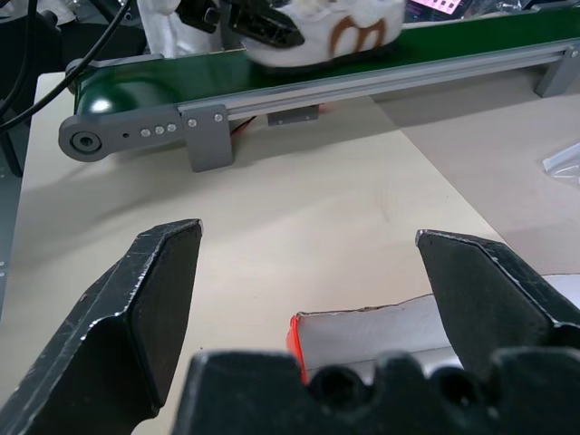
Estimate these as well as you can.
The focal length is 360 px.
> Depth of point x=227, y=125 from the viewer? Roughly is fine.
13 inches.
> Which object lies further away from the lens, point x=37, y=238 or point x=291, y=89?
Point x=291, y=89.
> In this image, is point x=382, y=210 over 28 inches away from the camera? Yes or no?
No.
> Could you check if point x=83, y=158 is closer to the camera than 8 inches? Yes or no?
No.
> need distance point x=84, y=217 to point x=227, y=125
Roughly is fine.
6 inches.
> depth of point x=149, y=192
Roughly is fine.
13 inches.
